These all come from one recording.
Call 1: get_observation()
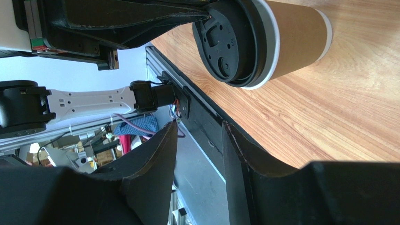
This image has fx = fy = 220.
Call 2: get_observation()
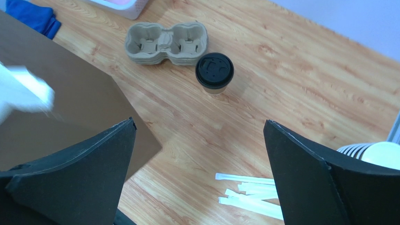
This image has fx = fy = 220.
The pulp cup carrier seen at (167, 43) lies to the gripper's left.
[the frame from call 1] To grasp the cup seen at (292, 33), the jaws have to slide right.
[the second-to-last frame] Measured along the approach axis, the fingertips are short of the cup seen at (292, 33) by 8.1 cm.
